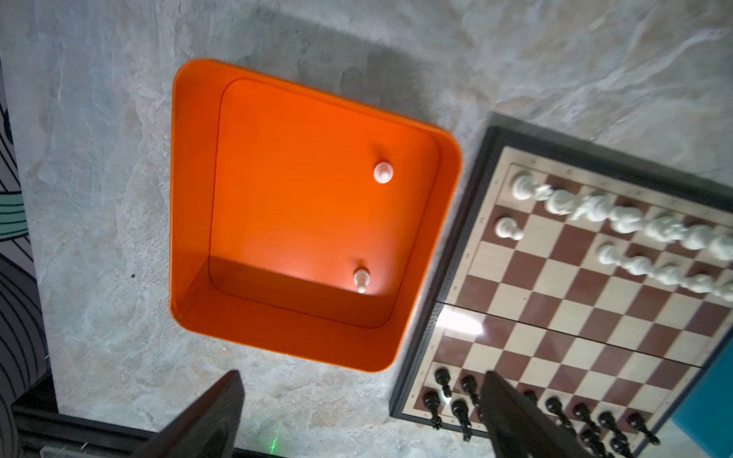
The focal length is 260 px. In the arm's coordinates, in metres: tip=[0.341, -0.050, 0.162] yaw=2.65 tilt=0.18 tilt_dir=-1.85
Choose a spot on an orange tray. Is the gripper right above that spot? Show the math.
Orange tray: pixel (286, 216)
Going straight down, the gripper lands at: (364, 244)
Error right in the image ≈ -0.070 m
Error up in the image ≈ 0.025 m
Image right, in the arm's axes = (cos(yaw), sin(yaw)) = (cos(2.65), sin(2.65)) = (-0.882, 0.472)
Image up, in the arm's axes = (-sin(yaw), cos(yaw)) = (-0.472, -0.882)
Move = error right * image right + error up * image up = -0.070 * (-0.882, 0.472) + 0.025 * (-0.472, -0.882) = (0.050, -0.055) m
New position = tip + move = (0.341, -0.050) + (0.050, -0.055) = (0.391, -0.105) m
Distance to move = sqrt(0.050^2 + (-0.055)^2) = 0.074 m
Lined up (within 0.02 m)? 0.074 >= 0.02, so no
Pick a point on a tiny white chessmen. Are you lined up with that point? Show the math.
Tiny white chessmen: pixel (507, 229)
Going straight down, the gripper lands at: (364, 244)
Error right in the image ≈ 0.118 m
Error up in the image ≈ 0.020 m
Image right, in the arm's axes = (cos(yaw), sin(yaw)) = (cos(2.65), sin(2.65)) = (-0.882, 0.472)
Image up, in the arm's axes = (-sin(yaw), cos(yaw)) = (-0.472, -0.882)
Move = error right * image right + error up * image up = 0.118 * (-0.882, 0.472) + 0.020 * (-0.472, -0.882) = (-0.114, 0.038) m
New position = tip + move = (0.341, -0.050) + (-0.114, 0.038) = (0.227, -0.012) m
Distance to move = sqrt((-0.114)^2 + 0.038^2) = 0.120 m
Lined up (within 0.02 m)? 0.120 >= 0.02, so no
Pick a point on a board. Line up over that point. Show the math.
Board: pixel (596, 336)
Going straight down, the gripper lands at: (364, 244)
Error right in the image ≈ 0.223 m
Error up in the image ≈ -0.081 m
Image right, in the arm's axes = (cos(yaw), sin(yaw)) = (cos(2.65), sin(2.65)) = (-0.882, 0.472)
Image up, in the arm's axes = (-sin(yaw), cos(yaw)) = (-0.472, -0.882)
Move = error right * image right + error up * image up = 0.223 * (-0.882, 0.472) + (-0.081) * (-0.472, -0.882) = (-0.158, 0.177) m
New position = tip + move = (0.341, -0.050) + (-0.158, 0.177) = (0.183, 0.127) m
Distance to move = sqrt((-0.158)^2 + 0.177^2) = 0.237 m
Lined up before moving (within 0.02 m)? 0.237 >= 0.02, so no
